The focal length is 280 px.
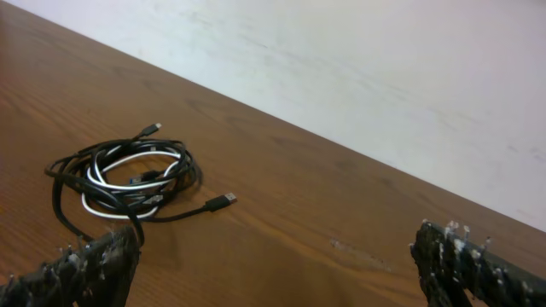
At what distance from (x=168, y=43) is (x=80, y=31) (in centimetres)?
28.1

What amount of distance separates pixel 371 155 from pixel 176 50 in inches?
20.50

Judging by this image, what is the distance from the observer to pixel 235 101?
25.88 inches

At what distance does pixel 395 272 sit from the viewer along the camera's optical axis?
0.342 meters

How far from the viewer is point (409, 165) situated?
593 mm

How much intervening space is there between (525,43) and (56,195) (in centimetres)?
70.4

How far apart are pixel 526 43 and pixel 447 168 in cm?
25.0

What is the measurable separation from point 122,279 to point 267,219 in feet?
0.918

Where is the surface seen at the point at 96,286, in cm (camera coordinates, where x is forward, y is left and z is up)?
(7.3, 4.6, -3.6)

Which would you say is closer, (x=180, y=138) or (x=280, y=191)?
(x=280, y=191)

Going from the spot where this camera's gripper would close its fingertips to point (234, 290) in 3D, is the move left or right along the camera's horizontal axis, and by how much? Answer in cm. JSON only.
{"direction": "left", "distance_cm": 3.4}

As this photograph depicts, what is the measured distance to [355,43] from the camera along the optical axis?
534 mm

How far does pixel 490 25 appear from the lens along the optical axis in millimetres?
457

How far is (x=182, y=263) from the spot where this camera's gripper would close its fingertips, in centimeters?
21.0

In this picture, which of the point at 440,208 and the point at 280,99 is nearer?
the point at 440,208

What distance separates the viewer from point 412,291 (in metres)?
0.325

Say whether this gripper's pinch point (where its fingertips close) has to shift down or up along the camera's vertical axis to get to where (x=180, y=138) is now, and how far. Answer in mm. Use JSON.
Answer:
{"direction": "up", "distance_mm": 57}

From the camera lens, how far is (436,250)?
0.082 m

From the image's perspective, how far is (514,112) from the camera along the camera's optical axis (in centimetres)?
49.4

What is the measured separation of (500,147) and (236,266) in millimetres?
545

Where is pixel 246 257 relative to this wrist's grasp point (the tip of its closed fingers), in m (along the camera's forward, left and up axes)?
(0.203, 0.025, -0.079)

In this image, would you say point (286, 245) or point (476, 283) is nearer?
point (476, 283)

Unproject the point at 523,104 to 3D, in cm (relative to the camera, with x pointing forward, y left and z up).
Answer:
(48.6, -44.8, 8.5)

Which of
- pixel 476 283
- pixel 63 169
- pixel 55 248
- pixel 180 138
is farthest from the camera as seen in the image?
pixel 180 138

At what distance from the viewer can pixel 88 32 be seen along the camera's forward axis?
731 mm

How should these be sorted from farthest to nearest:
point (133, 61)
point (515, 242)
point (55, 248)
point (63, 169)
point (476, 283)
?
point (133, 61) > point (515, 242) > point (63, 169) > point (55, 248) > point (476, 283)

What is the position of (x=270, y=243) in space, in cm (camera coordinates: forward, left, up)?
(32.5, 0.0, -10.7)
